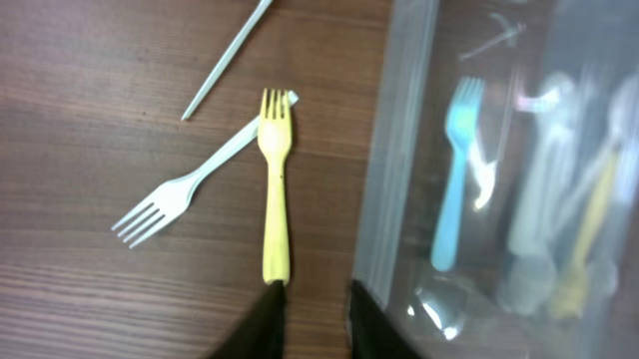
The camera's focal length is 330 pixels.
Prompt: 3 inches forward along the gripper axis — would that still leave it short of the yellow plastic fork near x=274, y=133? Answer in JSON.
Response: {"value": true}

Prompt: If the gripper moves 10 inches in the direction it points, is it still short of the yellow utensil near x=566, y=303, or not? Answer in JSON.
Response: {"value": false}

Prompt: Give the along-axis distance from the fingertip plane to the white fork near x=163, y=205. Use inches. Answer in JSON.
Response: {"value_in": 5.8}

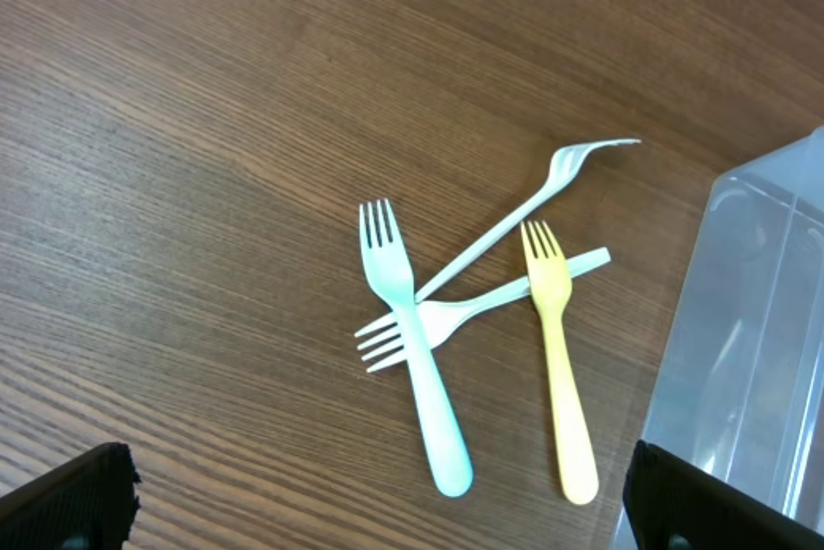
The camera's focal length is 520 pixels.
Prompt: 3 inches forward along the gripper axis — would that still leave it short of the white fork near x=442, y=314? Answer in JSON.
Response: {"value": true}

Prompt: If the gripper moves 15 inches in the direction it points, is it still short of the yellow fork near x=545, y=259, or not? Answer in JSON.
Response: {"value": false}

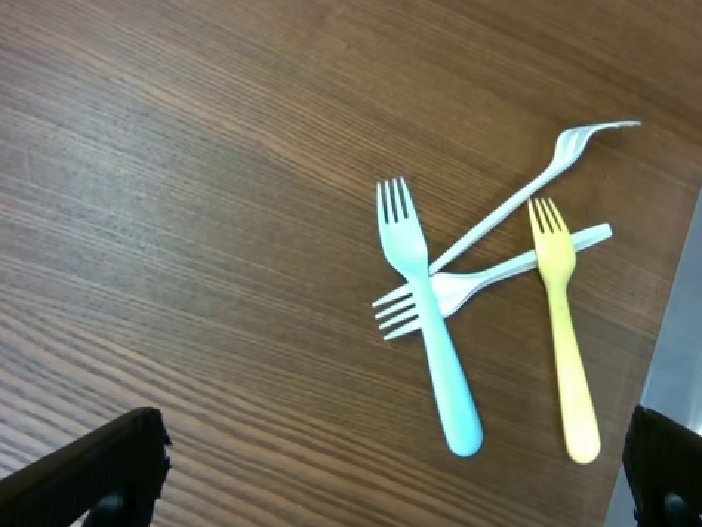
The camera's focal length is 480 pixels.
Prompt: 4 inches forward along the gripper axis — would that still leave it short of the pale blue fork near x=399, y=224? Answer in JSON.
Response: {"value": true}

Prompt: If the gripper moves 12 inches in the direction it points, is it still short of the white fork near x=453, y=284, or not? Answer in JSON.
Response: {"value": false}

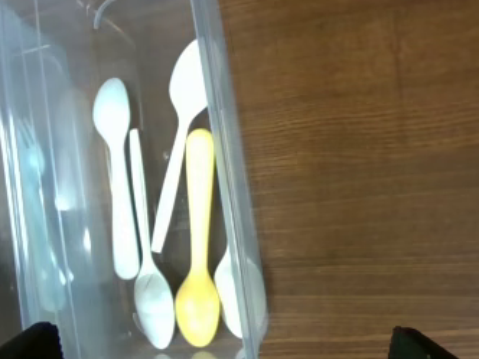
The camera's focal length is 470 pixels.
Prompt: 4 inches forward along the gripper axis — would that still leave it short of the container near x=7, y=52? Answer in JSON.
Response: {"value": true}

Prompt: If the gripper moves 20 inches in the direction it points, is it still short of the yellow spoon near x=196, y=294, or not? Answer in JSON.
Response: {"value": false}

